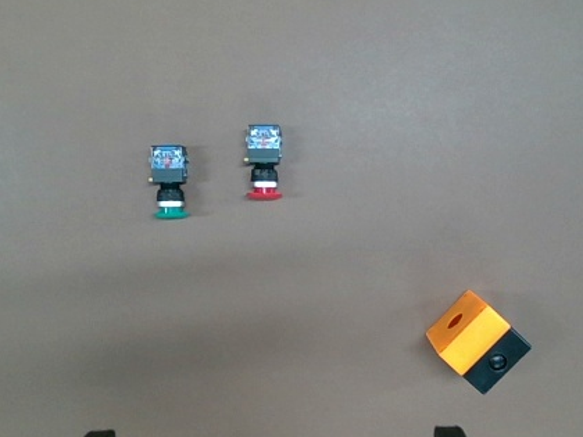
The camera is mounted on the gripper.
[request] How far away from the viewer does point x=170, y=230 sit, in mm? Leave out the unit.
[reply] 616
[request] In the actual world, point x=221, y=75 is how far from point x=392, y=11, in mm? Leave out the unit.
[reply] 196
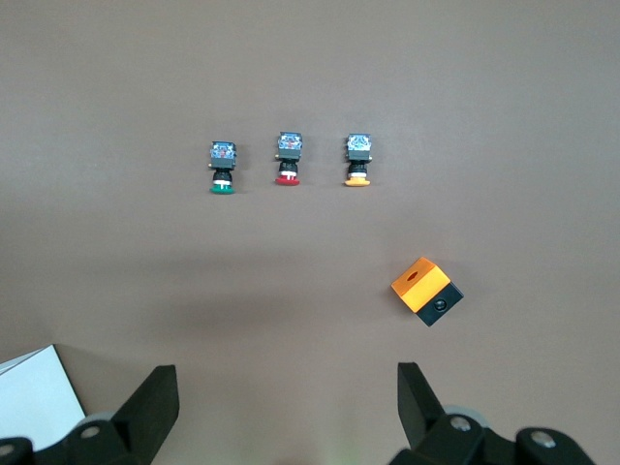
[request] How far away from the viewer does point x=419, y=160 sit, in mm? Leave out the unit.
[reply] 606
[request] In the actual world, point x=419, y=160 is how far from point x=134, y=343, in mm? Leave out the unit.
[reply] 576
